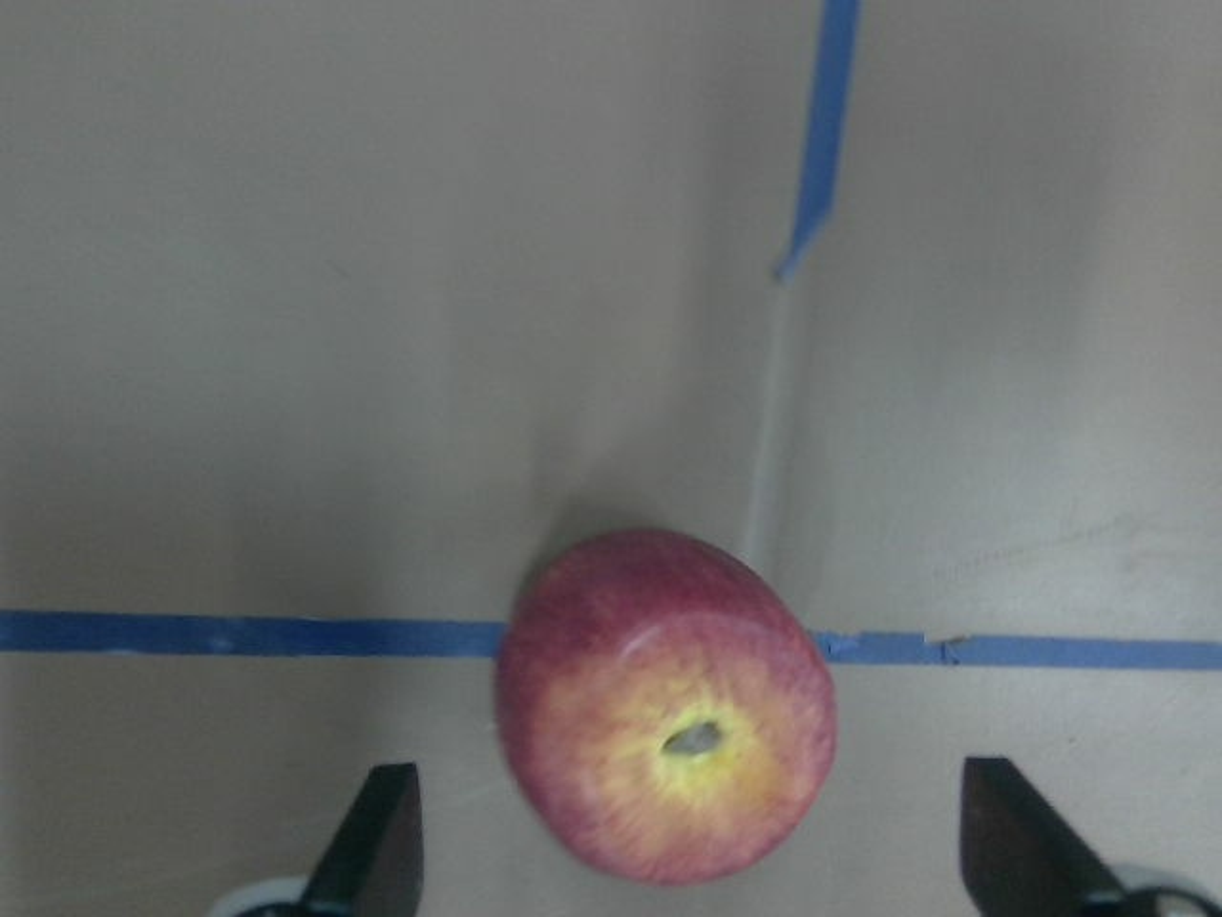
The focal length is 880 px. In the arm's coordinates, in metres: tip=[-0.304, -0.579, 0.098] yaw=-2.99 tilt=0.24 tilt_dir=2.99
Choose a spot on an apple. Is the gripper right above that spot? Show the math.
Apple: pixel (617, 702)
Spot straight below the gripper: (621, 671)
Gap right in the picture: about -0.001 m
Gap up in the picture: about -0.007 m
Picture right, in the arm's axes = (cos(yaw), sin(yaw)) = (cos(-2.99), sin(-2.99)) = (-0.989, -0.151)
Picture up, in the arm's axes = (-sin(yaw), cos(yaw)) = (0.151, -0.989)
Move = gap right * picture right + gap up * picture up = -0.001 * (-0.989, -0.151) + (-0.007) * (0.151, -0.989) = (0.000, 0.007) m
Target = tip + move = (-0.304, -0.579) + (0.000, 0.007) = (-0.304, -0.572) m
Length of the move = sqrt(0.000^2 + 0.007^2) = 0.007 m
Lined up (within 0.02 m)? 0.007 < 0.02, so yes
